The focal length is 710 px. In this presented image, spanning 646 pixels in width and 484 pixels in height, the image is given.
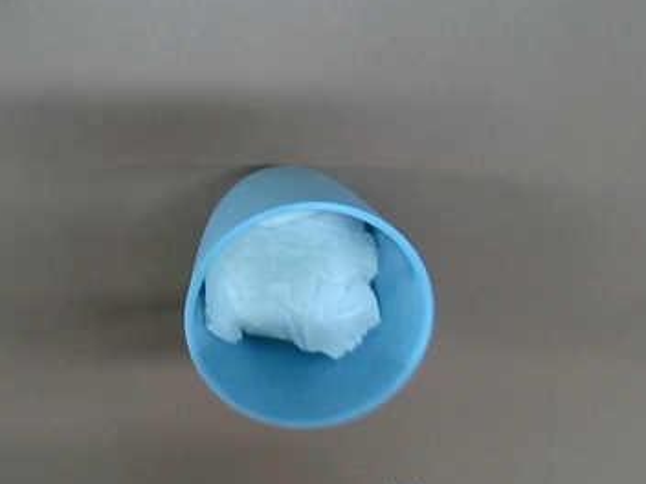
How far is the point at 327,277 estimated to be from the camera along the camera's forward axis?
274 mm

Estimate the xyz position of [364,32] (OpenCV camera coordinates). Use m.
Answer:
(0.017, -0.088, 0.300)

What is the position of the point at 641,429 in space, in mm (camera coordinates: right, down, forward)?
(161, 96, 387)

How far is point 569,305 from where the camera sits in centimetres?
35.7

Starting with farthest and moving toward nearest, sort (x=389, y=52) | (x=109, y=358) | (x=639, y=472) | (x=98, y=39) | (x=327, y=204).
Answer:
(x=639, y=472)
(x=109, y=358)
(x=389, y=52)
(x=98, y=39)
(x=327, y=204)

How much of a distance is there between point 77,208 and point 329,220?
4.49 inches

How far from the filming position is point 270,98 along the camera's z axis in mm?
303

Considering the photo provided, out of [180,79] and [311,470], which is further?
[311,470]

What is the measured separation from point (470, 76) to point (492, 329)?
12.2 cm

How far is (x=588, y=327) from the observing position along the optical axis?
14.27 inches

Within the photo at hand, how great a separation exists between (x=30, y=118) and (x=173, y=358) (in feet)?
0.425

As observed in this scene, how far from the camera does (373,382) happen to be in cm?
25.4

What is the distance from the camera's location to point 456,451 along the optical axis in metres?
0.375

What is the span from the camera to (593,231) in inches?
13.64

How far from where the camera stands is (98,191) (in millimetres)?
304

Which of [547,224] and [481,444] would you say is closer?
[547,224]

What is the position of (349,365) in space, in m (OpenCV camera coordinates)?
(0.009, 0.046, 0.271)

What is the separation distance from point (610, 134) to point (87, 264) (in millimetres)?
240

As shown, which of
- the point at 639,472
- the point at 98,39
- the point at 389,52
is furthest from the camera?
the point at 639,472

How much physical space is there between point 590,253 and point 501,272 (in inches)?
1.64

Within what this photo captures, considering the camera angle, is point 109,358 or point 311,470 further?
point 311,470

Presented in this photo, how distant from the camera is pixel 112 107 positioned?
293mm

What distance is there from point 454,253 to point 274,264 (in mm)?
103
